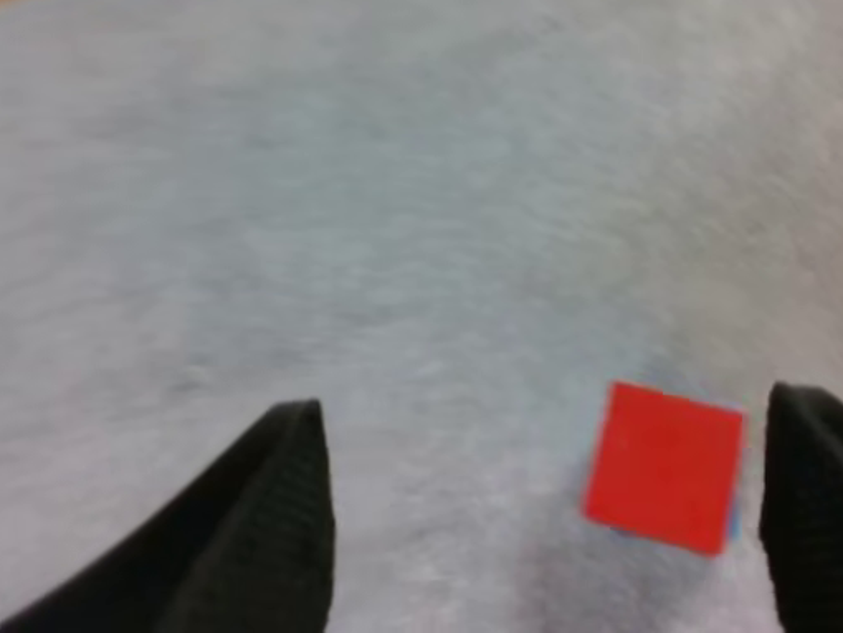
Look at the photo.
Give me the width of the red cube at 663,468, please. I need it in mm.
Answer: 39 millimetres.
